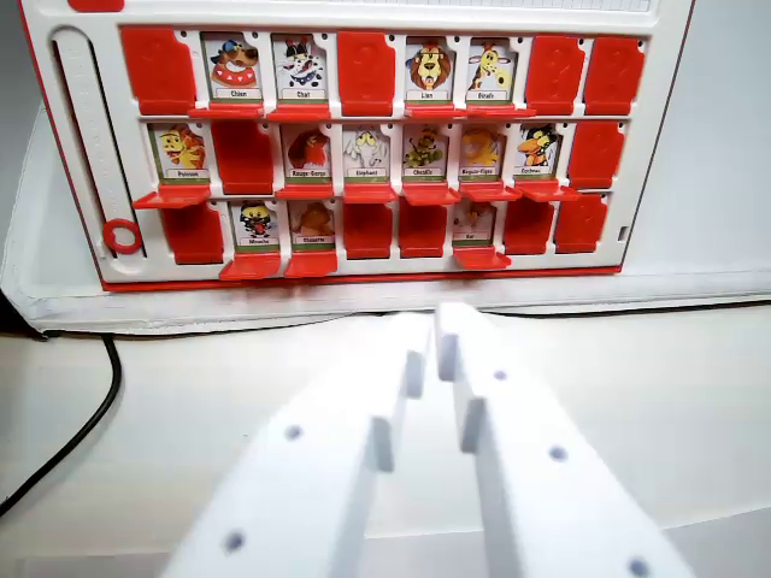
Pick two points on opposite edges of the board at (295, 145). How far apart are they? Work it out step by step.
Real size ≈ 30.9 cm
Edges: (60, 145), (654, 145)
Apparent size = 654 - 60 = 594 px
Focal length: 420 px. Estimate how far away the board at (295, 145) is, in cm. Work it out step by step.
Depth = focal length * real size / apparent size = 420 * 30.9 / 594 = 21.8 cm
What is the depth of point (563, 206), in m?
0.24
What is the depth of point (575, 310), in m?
0.27
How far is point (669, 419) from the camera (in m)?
0.26
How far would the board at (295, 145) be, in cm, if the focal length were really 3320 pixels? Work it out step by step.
Depth = focal length * real size / apparent size = 3320 * 30.9 / 594 = 172.7 cm
